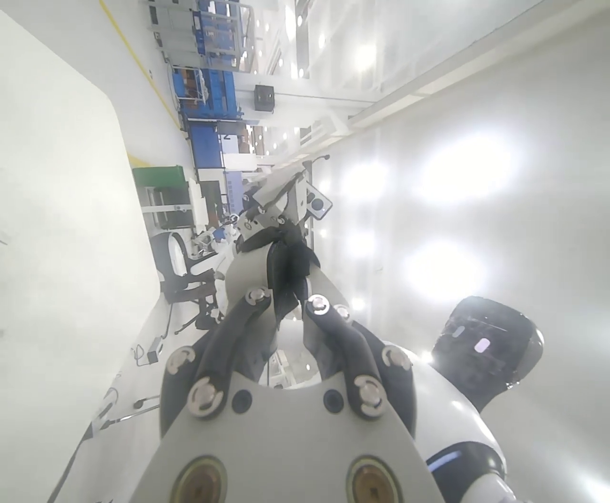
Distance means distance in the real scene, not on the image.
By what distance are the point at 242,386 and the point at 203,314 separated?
3.385m

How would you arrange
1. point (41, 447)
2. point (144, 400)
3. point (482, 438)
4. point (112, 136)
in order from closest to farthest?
point (41, 447), point (482, 438), point (112, 136), point (144, 400)

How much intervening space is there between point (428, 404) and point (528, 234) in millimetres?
4155

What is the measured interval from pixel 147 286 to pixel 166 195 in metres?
2.165

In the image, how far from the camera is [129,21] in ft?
8.902

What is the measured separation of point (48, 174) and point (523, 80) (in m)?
5.032

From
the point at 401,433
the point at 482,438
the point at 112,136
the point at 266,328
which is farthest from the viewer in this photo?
the point at 112,136

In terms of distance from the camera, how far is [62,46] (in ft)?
4.754

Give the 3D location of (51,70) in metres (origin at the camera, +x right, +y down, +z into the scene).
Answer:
(-0.413, -0.306, 0.363)

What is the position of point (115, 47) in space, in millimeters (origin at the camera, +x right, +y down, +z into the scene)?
(-1876, -2129, 2237)

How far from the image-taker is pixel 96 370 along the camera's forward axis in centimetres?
38.1

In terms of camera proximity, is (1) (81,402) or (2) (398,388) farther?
(1) (81,402)

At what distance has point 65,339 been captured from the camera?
0.322m

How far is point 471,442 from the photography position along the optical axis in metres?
0.341

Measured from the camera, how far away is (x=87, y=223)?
0.410m

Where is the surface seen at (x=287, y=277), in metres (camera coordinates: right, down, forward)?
(-0.004, 0.017, 0.127)

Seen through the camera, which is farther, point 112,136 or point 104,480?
point 104,480

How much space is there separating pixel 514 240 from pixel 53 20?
5373 mm

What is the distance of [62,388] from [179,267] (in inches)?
89.76

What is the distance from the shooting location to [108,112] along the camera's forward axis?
1.781 ft

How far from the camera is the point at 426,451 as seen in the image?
12.66 inches

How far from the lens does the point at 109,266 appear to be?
46.2cm

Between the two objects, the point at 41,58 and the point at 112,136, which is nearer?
the point at 41,58
